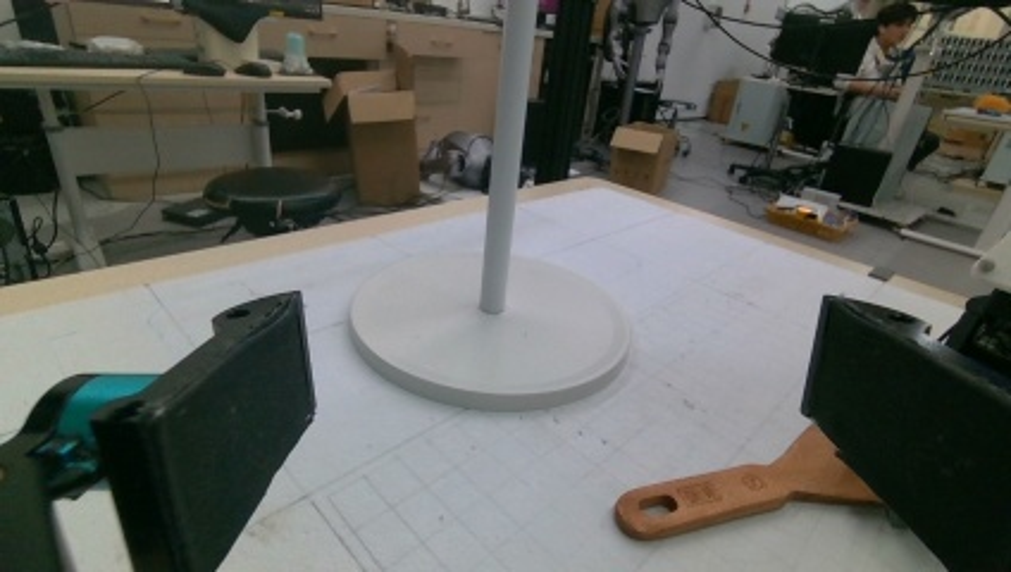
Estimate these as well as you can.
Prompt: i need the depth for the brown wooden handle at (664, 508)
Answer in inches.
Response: 10.1 inches.

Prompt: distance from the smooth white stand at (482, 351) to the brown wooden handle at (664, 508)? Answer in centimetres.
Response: 14.7 centimetres.

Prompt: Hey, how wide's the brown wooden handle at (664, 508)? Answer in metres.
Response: 0.024 metres.

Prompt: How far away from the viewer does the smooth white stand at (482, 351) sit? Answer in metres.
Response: 0.346 metres.

